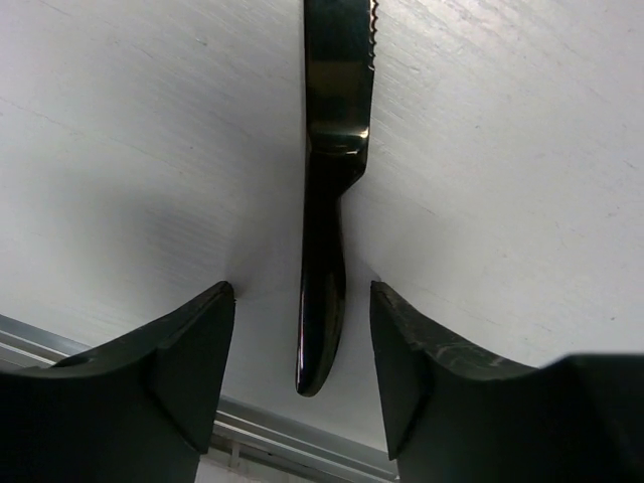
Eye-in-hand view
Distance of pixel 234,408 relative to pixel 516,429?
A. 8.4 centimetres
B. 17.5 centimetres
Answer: B
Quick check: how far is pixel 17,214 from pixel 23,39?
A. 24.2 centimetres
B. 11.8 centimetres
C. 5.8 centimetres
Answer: C
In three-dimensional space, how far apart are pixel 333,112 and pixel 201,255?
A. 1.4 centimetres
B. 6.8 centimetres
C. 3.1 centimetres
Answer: B
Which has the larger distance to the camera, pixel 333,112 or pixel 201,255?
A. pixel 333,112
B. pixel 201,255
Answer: B
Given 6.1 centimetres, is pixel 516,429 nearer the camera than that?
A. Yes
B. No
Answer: A
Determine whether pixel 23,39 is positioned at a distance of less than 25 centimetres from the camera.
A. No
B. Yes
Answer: B
